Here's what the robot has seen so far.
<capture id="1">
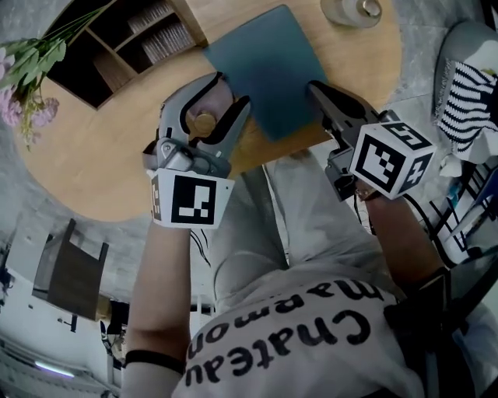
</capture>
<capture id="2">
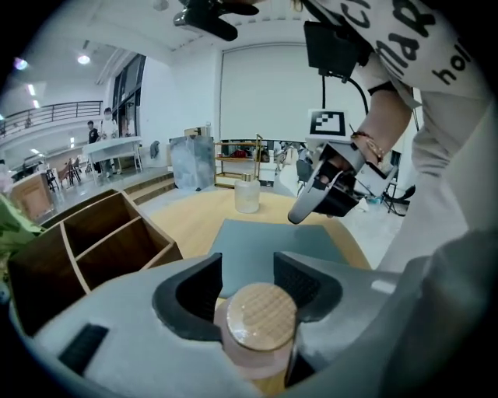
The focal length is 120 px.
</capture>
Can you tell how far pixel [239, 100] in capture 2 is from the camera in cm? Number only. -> 172
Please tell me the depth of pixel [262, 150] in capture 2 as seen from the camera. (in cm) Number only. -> 178
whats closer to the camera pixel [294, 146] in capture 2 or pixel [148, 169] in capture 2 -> pixel [294, 146] in capture 2
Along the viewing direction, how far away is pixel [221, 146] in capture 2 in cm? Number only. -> 199
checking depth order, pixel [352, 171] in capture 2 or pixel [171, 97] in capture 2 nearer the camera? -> pixel [352, 171] in capture 2
